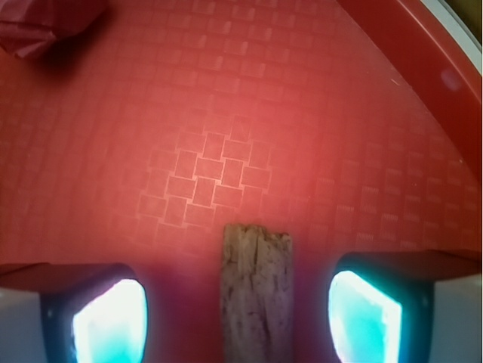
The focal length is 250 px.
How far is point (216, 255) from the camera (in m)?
0.088
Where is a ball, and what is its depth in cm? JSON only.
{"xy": [45, 26], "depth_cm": 7.6}
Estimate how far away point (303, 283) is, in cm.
8.7
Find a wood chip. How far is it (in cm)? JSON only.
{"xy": [256, 290], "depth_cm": 7.6}
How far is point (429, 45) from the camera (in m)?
0.083
